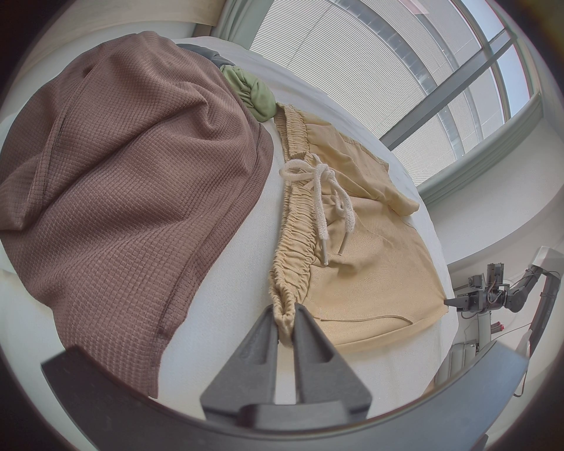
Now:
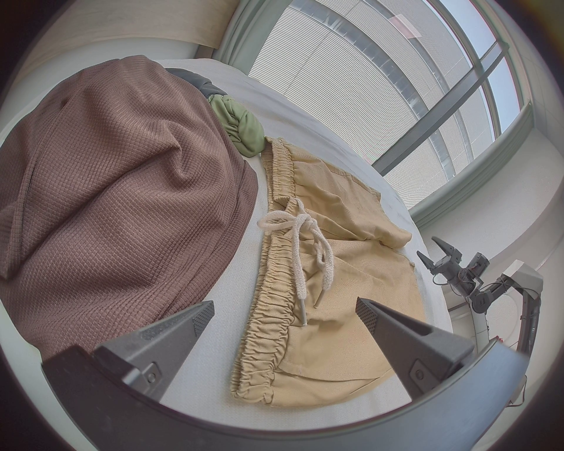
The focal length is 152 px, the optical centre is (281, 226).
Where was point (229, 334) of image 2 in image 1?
[257, 270]
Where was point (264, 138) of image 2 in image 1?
[276, 104]
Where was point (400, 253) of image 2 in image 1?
[407, 222]
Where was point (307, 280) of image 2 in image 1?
[327, 225]
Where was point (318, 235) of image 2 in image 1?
[336, 185]
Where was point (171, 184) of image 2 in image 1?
[200, 134]
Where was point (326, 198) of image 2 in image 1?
[338, 157]
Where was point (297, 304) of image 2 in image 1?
[318, 244]
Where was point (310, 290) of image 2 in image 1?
[330, 235]
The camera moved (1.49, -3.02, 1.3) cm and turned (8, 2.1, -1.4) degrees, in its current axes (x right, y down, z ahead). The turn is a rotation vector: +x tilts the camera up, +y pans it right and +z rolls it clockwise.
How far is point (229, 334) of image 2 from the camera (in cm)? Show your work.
In image 1: (257, 270)
Lens distortion: too large to triangulate
Estimated depth ≈ 9.4 cm
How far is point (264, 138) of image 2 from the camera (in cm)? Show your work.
In image 1: (276, 104)
Lens distortion: too large to triangulate
Estimated depth ≈ 22.6 cm
